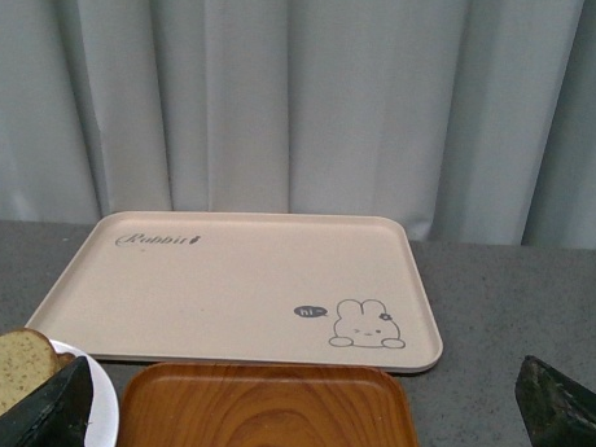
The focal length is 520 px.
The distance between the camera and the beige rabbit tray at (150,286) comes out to 54.8 cm.
